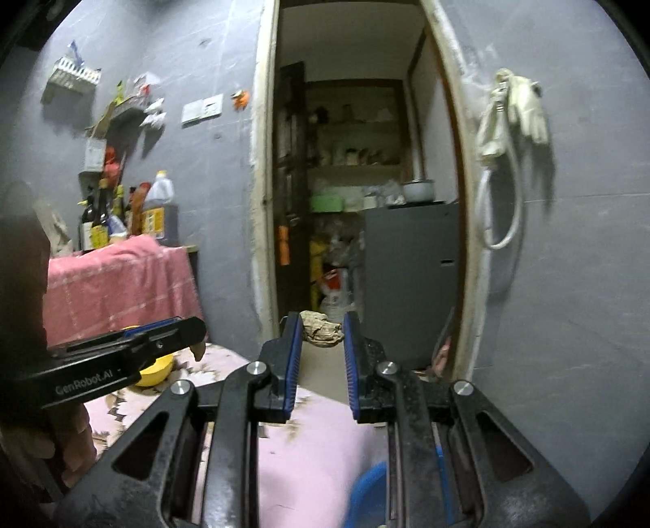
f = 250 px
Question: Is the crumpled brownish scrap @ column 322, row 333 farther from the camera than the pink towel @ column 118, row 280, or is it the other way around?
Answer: the pink towel

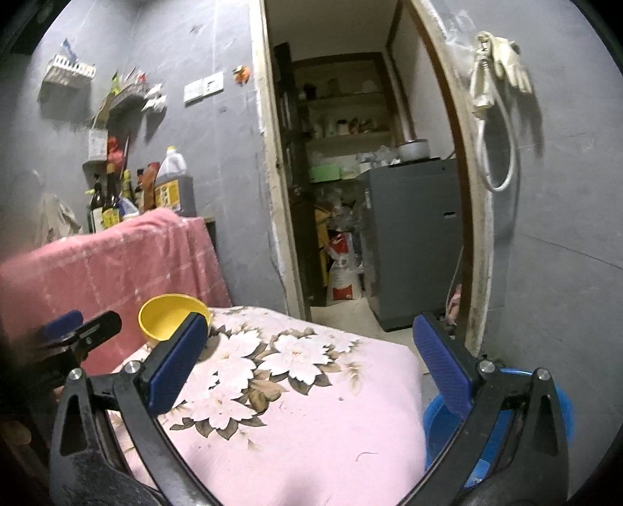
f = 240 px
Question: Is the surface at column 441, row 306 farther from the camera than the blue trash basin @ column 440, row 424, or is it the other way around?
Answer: the surface at column 441, row 306

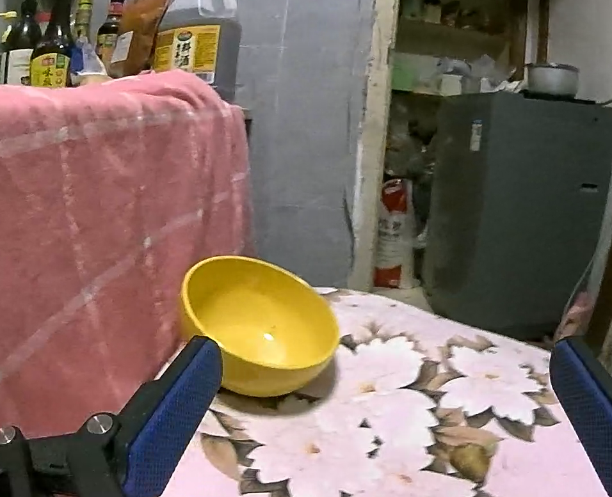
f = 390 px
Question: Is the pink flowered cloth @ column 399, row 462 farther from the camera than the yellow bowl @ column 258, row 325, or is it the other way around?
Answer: the yellow bowl

